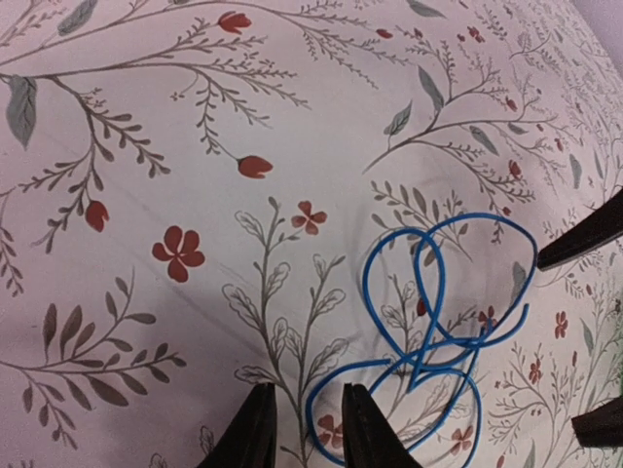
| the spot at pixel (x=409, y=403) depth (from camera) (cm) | 11.0 |
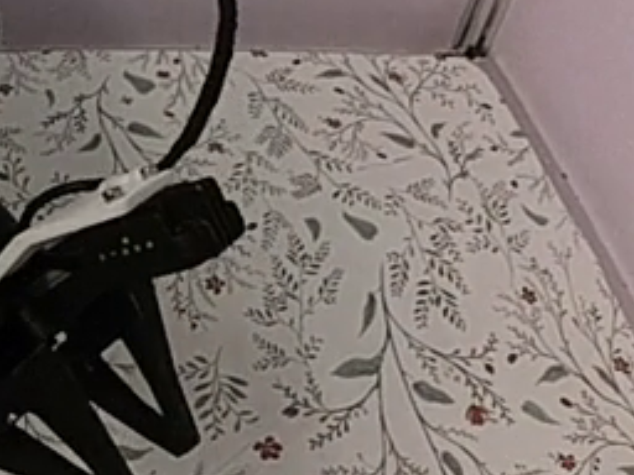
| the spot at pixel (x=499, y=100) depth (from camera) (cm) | 82.0 |
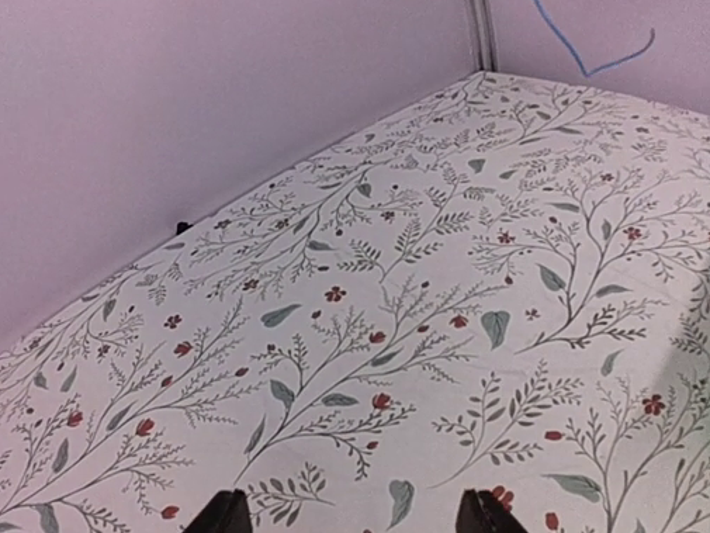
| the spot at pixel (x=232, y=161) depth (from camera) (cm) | 55.5 |
